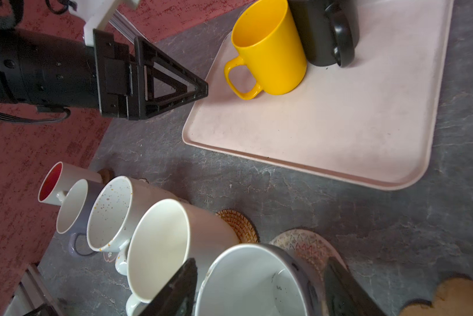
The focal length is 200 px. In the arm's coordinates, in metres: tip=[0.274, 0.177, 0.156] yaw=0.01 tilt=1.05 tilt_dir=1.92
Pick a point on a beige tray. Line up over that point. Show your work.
Beige tray: pixel (348, 128)
Going straight down, the gripper lands at: (280, 270)
Error right in the image: about 0.056 m
Error up in the image: about 0.144 m
Image right, in the arm's axes = (cos(yaw), sin(yaw)) = (cos(0.01), sin(0.01)) = (1.000, 0.010)
Image up, in the arm's axes = (-sin(yaw), cos(yaw)) = (-0.010, 1.000)
Move = error right * image right + error up * image up = 0.056 * (1.000, 0.010) + 0.144 * (-0.010, 1.000) = (0.055, 0.145) m
Goal = tip + move = (0.274, 0.177) + (0.055, 0.145) = (0.329, 0.322) m
Length of the move = sqrt(0.055^2 + 0.145^2) = 0.155 m
Lined up to begin with (within 0.02 m)? 0.155 >= 0.02, so no
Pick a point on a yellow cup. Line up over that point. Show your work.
Yellow cup: pixel (281, 66)
Going straight down, the gripper lands at: (280, 270)
Error right in the image: about -0.005 m
Error up in the image: about 0.225 m
Image right, in the arm's axes = (cos(yaw), sin(yaw)) = (cos(0.01), sin(0.01)) = (1.000, 0.010)
Image up, in the arm's axes = (-sin(yaw), cos(yaw)) = (-0.010, 1.000)
Move = error right * image right + error up * image up = -0.005 * (1.000, 0.010) + 0.225 * (-0.010, 1.000) = (-0.007, 0.225) m
Goal = tip + move = (0.274, 0.177) + (-0.007, 0.225) = (0.267, 0.402) m
Length of the move = sqrt((-0.007)^2 + 0.225^2) = 0.225 m
Lined up to begin with (within 0.02 m)? 0.225 >= 0.02, so no
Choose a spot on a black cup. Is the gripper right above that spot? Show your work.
Black cup: pixel (323, 11)
Going straight down, the gripper lands at: (280, 270)
Error right in the image: about 0.060 m
Error up in the image: about 0.244 m
Image right, in the arm's axes = (cos(yaw), sin(yaw)) = (cos(0.01), sin(0.01)) = (1.000, 0.010)
Image up, in the arm's axes = (-sin(yaw), cos(yaw)) = (-0.010, 1.000)
Move = error right * image right + error up * image up = 0.060 * (1.000, 0.010) + 0.244 * (-0.010, 1.000) = (0.058, 0.245) m
Goal = tip + move = (0.274, 0.177) + (0.058, 0.245) = (0.332, 0.422) m
Length of the move = sqrt(0.058^2 + 0.245^2) = 0.252 m
Lined up (within 0.02 m)? 0.252 >= 0.02, so no
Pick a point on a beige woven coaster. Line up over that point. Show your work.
Beige woven coaster: pixel (244, 230)
Going straight down, the gripper lands at: (280, 270)
Error right in the image: about -0.093 m
Error up in the image: about 0.044 m
Image right, in the arm's axes = (cos(yaw), sin(yaw)) = (cos(0.01), sin(0.01)) = (1.000, 0.010)
Image up, in the arm's axes = (-sin(yaw), cos(yaw)) = (-0.010, 1.000)
Move = error right * image right + error up * image up = -0.093 * (1.000, 0.010) + 0.044 * (-0.010, 1.000) = (-0.093, 0.043) m
Goal = tip + move = (0.274, 0.177) + (-0.093, 0.043) = (0.181, 0.220) m
Length of the move = sqrt((-0.093)^2 + 0.043^2) = 0.102 m
Lined up to begin with (within 0.02 m)? 0.102 >= 0.02, so no
